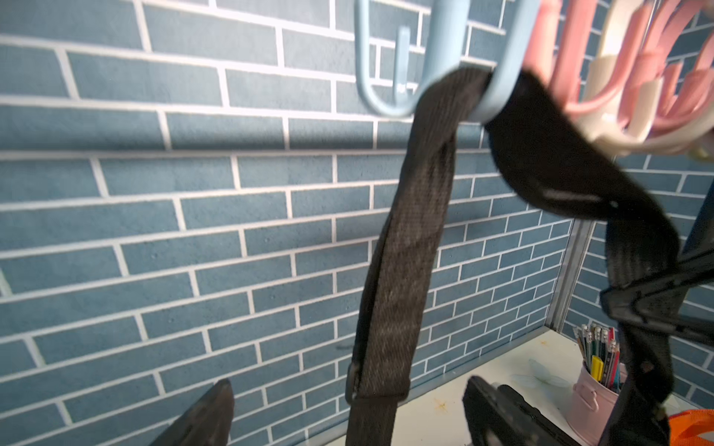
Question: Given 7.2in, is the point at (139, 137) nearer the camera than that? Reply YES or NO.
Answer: NO

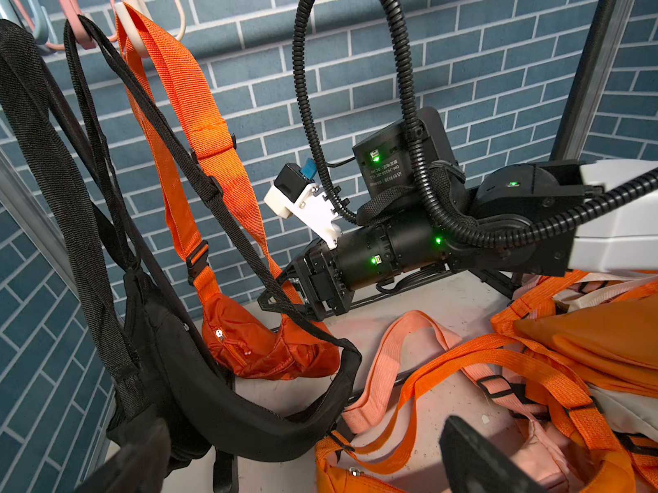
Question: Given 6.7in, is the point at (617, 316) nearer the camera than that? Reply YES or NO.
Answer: NO

